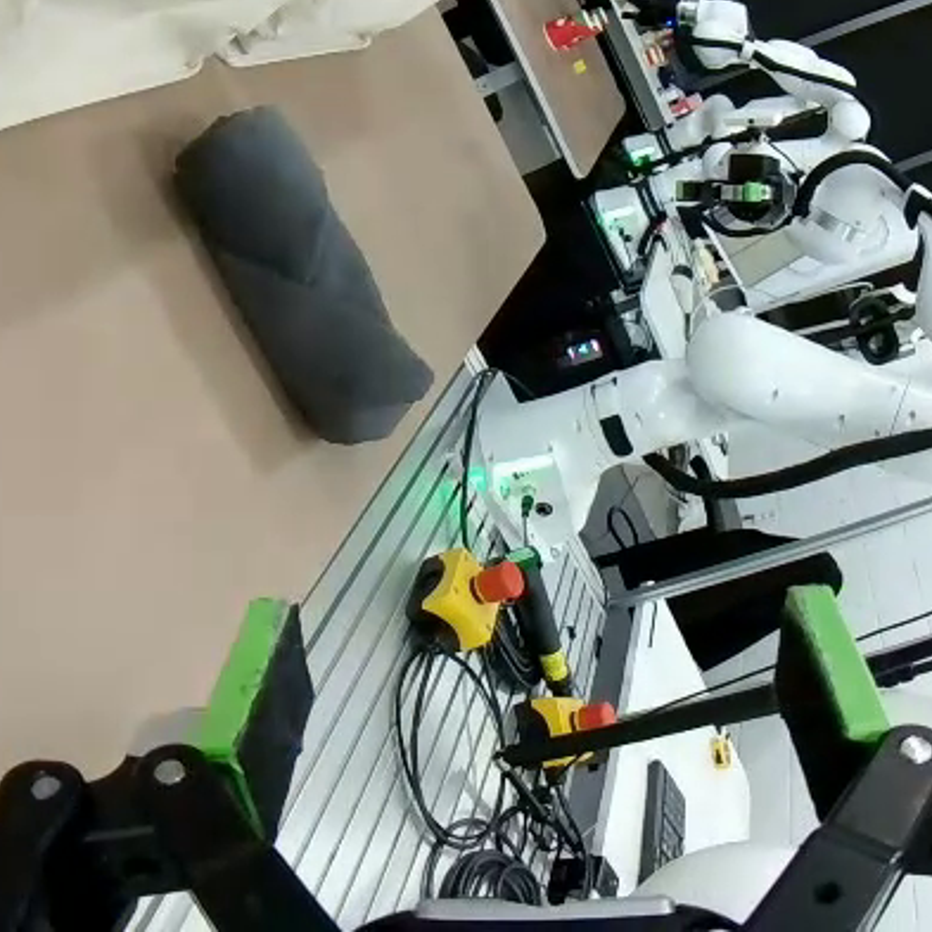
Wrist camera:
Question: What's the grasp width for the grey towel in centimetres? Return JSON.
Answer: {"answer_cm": 8.1}

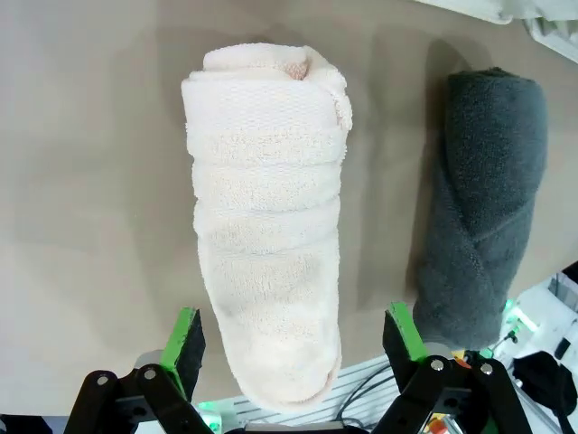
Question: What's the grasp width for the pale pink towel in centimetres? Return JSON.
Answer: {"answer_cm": 6.8}

